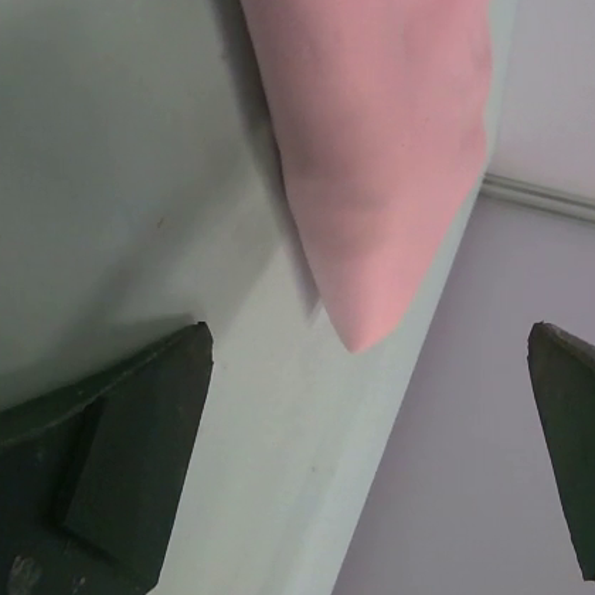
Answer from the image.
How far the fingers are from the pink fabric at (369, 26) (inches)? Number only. 3.0
